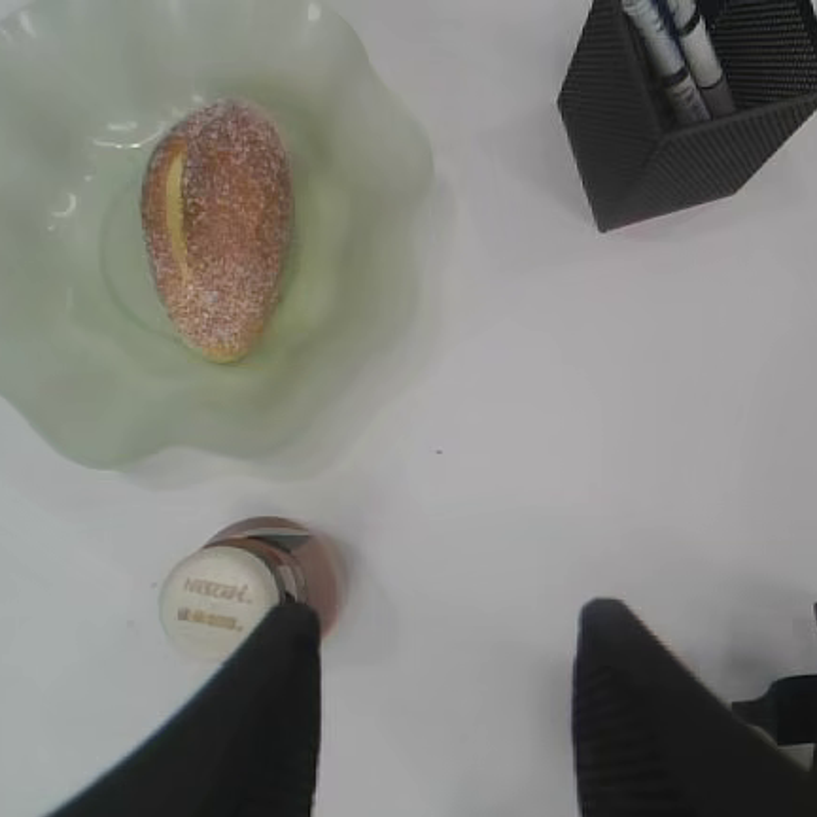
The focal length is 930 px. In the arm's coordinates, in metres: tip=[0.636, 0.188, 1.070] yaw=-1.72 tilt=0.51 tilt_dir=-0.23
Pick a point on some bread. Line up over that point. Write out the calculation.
Bread: pixel (216, 207)
Where the gripper would land: (409, 590)
Offset right in the picture ≈ -0.081 m
Offset up in the picture ≈ 0.157 m
Picture right, in the arm's axes = (cos(yaw), sin(yaw)) = (cos(-1.72), sin(-1.72)) = (-0.149, -0.989)
Picture up, in the arm's axes = (-sin(yaw), cos(yaw)) = (0.989, -0.149)
Move = offset right × picture right + offset up × picture up = -0.081 × (-0.149, -0.989) + 0.157 × (0.989, -0.149) = (0.167, 0.057) m
Goal = tip + move = (0.636, 0.188) + (0.167, 0.057) = (0.803, 0.245) m
Distance to move = √(0.167² + 0.057²) = 0.176 m
Lined up before moving (within 0.02 m)? 0.176 ≥ 0.02, so no
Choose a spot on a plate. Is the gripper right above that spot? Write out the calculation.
Plate: pixel (23, 174)
Where the gripper would land: (409, 590)
Offset right in the picture ≈ -0.177 m
Offset up in the picture ≈ 0.186 m
Picture right, in the arm's axes = (cos(yaw), sin(yaw)) = (cos(-1.72), sin(-1.72)) = (-0.149, -0.989)
Picture up, in the arm's axes = (-sin(yaw), cos(yaw)) = (0.989, -0.149)
Move = offset right × picture right + offset up × picture up = -0.177 × (-0.149, -0.989) + 0.186 × (0.989, -0.149) = (0.210, 0.147) m
Goal = tip + move = (0.636, 0.188) + (0.210, 0.147) = (0.846, 0.335) m
Distance to move = √(0.210² + 0.147²) = 0.256 m
Lined up (within 0.02 m)? 0.256 ≥ 0.02, so no
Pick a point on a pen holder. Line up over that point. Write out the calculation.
Pen holder: pixel (645, 165)
Where the gripper would land: (409, 590)
Offset right in the picture ≈ 0.092 m
Offset up in the picture ≈ 0.171 m
Picture right, in the arm's axes = (cos(yaw), sin(yaw)) = (cos(-1.72), sin(-1.72)) = (-0.149, -0.989)
Picture up, in the arm's axes = (-sin(yaw), cos(yaw)) = (0.989, -0.149)
Move = offset right × picture right + offset up × picture up = 0.092 × (-0.149, -0.989) + 0.171 × (0.989, -0.149) = (0.155, -0.116) m
Goal = tip + move = (0.636, 0.188) + (0.155, -0.116) = (0.791, 0.072) m
Distance to move = √(0.155² + (-0.116)²) = 0.194 m
Lined up before moving (within 0.02 m)? 0.194 ≥ 0.02, so no
